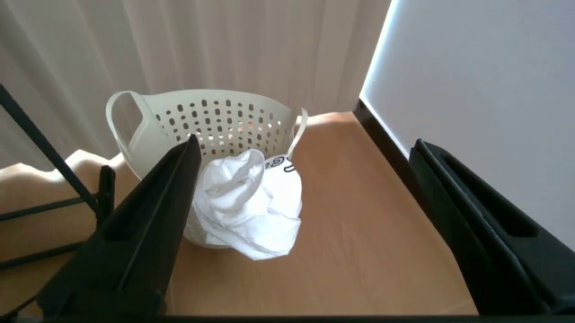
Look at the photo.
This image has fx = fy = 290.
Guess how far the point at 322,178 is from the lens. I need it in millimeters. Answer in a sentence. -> The camera sees the point at 322,178 at a depth of 1074 mm.
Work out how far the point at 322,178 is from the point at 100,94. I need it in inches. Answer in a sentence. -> The segment joining the point at 322,178 and the point at 100,94 has a length of 31.1 in.
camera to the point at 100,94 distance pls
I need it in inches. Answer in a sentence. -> The distance between the lens and the point at 100,94 is 34.8 in.
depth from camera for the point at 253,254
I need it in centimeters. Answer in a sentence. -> Looking through the camera, the point at 253,254 is about 58.9 cm away.
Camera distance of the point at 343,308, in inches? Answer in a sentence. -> Measured from the camera, the point at 343,308 is 30.4 in away.
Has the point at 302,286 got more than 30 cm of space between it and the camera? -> Yep
